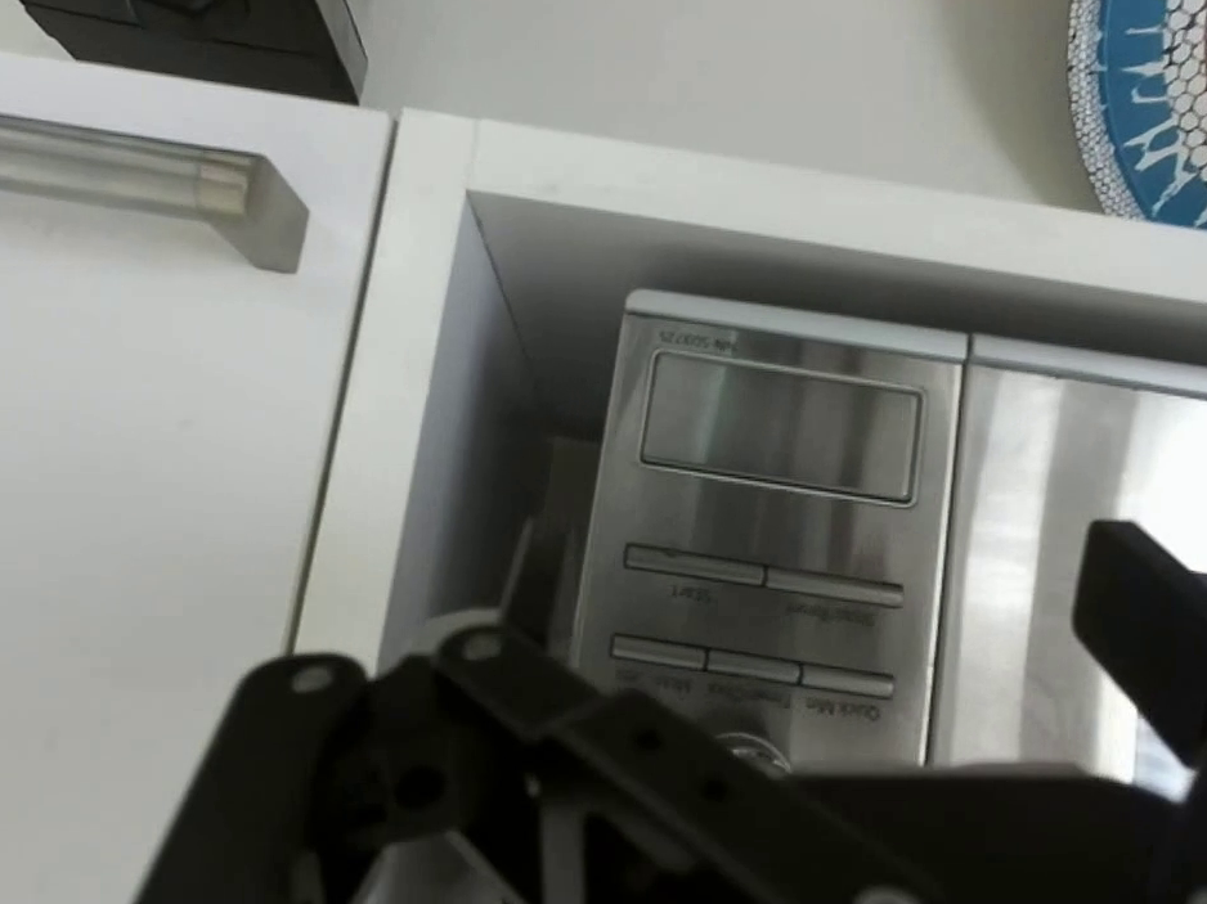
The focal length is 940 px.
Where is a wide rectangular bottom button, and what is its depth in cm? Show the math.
Position in the image: (821, 677)
Endpoints: (802, 674), (893, 688)
Size in pixels = √((893 − 802)² + (688 − 674)²) = 92 px
True size ≈ 2.2 cm
Depth = focal length × true size ÷ size in pixels = 940 × 2.2 ÷ 92 = 22.5 cm
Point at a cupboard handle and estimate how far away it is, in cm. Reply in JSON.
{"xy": [89, 166], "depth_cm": 19.3}
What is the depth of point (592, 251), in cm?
25.8
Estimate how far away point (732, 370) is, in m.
0.236
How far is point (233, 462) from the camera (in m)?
0.218
